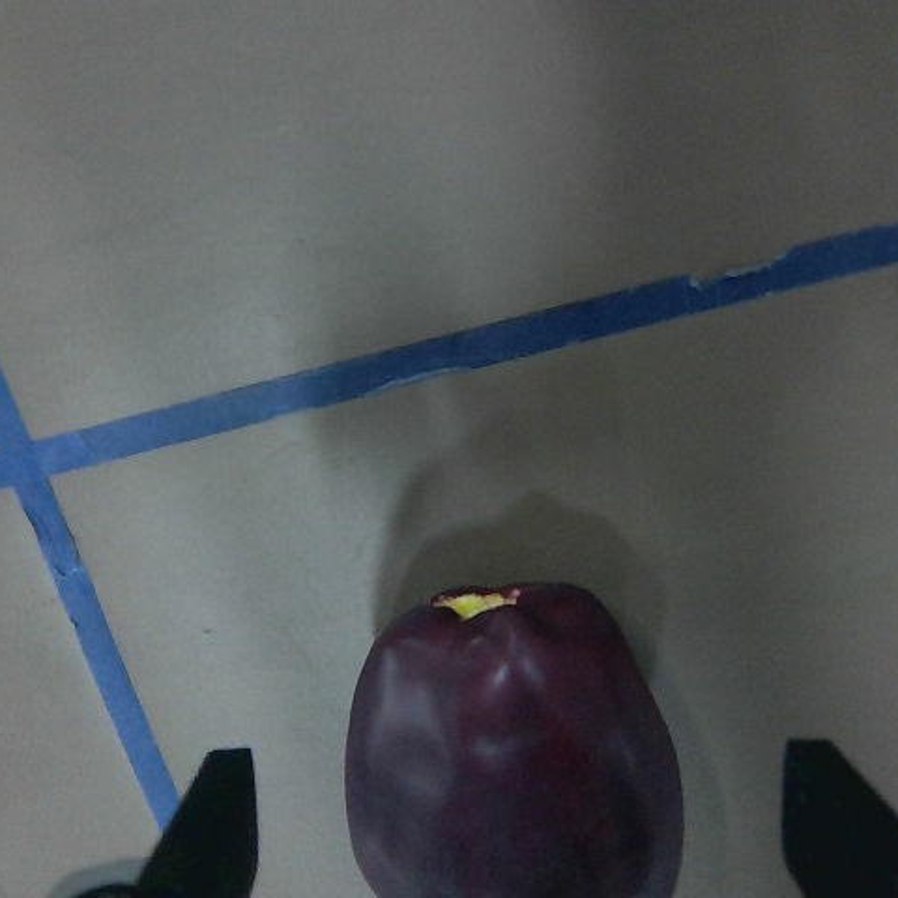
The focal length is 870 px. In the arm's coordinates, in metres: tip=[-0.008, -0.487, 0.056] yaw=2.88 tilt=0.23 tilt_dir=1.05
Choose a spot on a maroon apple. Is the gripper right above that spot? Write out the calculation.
Maroon apple: at (515, 749)
Spot straight below the gripper: (513, 751)
Gap right in the picture: about 0.000 m
Gap up in the picture: about 0.000 m
Picture right, in the arm's axes = (cos(yaw), sin(yaw)) = (cos(2.88), sin(2.88)) = (-0.966, 0.259)
Picture up, in the arm's axes = (-sin(yaw), cos(yaw)) = (-0.259, -0.966)
Move = gap right * picture right + gap up * picture up = 0.000 * (-0.966, 0.259) + 0.000 * (-0.259, -0.966) = (0.000, 0.000) m
New position = tip + move = (-0.008, -0.487) + (0.000, 0.000) = (-0.008, -0.487) m
Distance to move = sqrt(0.000^2 + 0.000^2) = 0.000 m
Lined up (within 0.02 m)? 0.000 < 0.02, so yes
